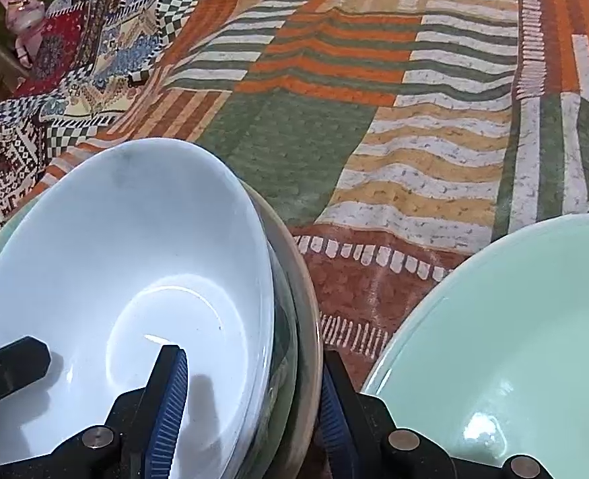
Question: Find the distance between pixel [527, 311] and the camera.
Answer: 4.9 in

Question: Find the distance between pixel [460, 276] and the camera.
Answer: 5.2 in

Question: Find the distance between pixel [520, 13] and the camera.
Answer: 10.0 in

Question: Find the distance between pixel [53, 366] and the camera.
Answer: 5.9 in

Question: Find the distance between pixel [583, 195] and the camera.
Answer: 5.8 in

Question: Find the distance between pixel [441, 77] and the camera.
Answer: 9.5 in

